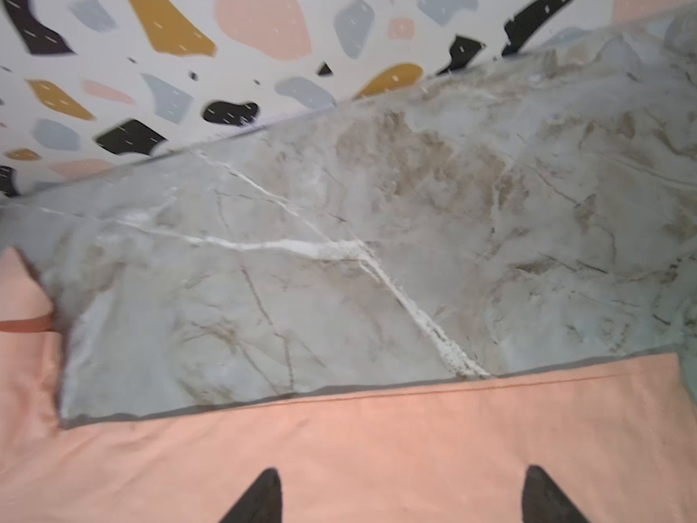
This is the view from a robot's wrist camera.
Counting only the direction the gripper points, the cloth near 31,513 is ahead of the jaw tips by 9.2 centimeters.
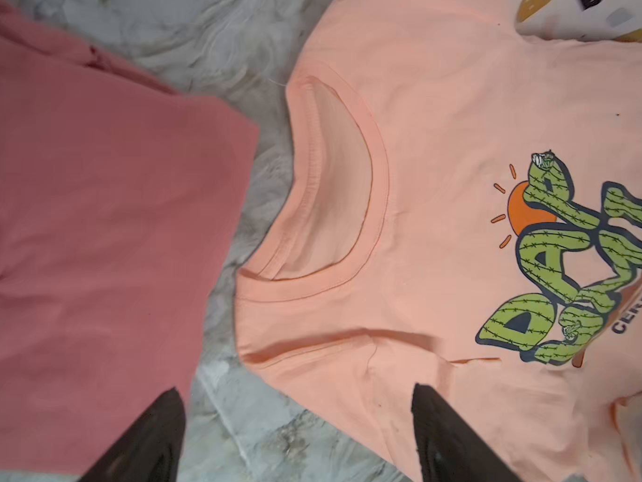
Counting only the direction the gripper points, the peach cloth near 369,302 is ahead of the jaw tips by 16.7 centimeters.
